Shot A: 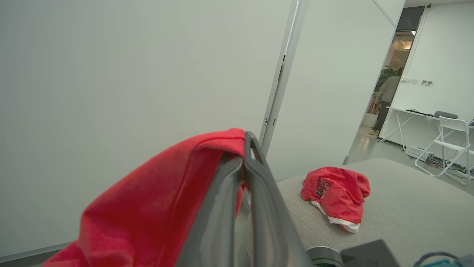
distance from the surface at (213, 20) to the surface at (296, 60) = 41.9 cm
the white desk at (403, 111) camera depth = 337.2 cm
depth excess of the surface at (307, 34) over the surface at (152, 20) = 33.0 cm
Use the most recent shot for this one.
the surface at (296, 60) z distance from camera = 79.2 cm
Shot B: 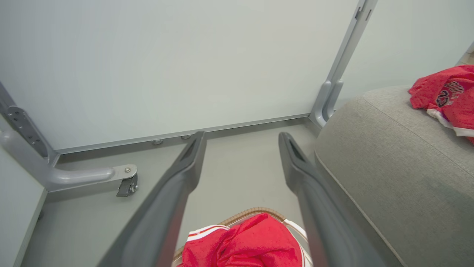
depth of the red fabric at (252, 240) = 30.9 cm
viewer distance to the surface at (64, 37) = 35.9 cm
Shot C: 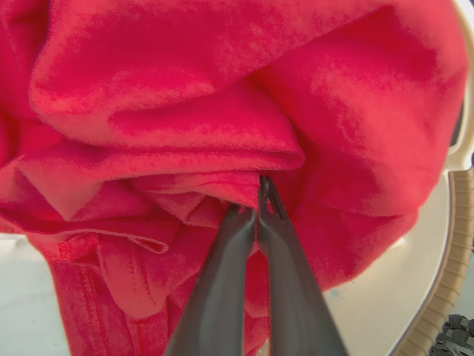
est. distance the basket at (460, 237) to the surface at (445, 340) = 32.8 cm
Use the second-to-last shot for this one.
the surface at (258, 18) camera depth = 48.0 cm
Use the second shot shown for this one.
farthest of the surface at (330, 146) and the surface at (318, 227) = The surface at (330, 146)
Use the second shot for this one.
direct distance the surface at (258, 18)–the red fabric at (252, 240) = 51.9 cm
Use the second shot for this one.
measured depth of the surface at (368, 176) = 40.5 cm
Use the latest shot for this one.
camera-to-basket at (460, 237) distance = 11.9 cm
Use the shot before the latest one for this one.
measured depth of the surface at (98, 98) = 46.2 cm
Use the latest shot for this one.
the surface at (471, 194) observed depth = 11.6 cm
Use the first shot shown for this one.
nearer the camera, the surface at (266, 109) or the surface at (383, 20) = The surface at (266, 109)
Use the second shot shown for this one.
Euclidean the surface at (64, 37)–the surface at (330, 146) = 68.9 cm
